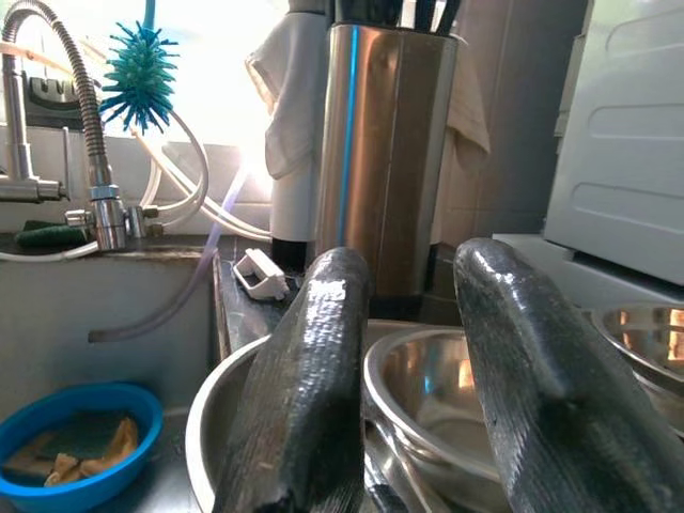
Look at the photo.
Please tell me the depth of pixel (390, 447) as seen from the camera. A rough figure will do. approx. 17 centimeters
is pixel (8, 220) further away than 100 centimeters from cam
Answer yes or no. no
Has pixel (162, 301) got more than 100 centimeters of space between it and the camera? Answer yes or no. no
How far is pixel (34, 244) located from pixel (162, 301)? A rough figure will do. approx. 14 centimeters
